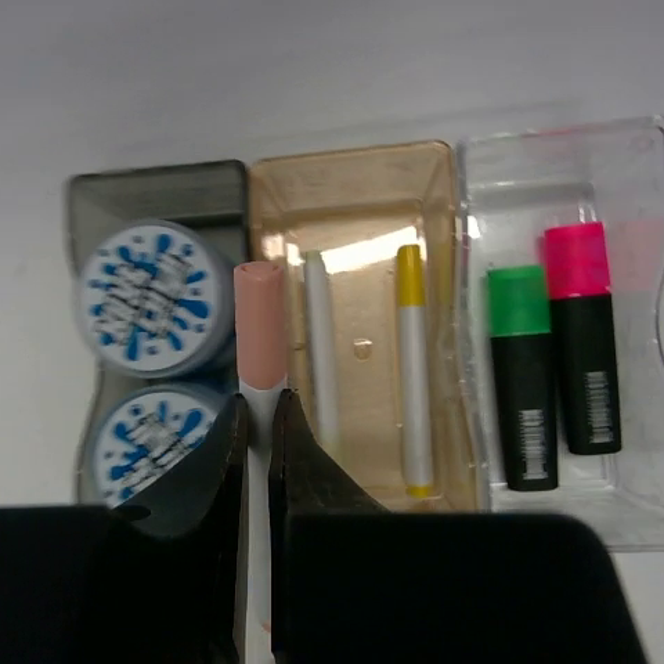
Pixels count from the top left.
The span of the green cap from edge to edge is 2.5 centimetres.
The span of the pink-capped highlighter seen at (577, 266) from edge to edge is 2.5 centimetres.
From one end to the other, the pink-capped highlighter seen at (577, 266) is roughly 10.4 centimetres.
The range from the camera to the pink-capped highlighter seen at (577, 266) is 24.7 centimetres.
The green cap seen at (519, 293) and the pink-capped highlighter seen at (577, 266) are 2.9 centimetres apart.
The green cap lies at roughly 24.9 centimetres from the camera.
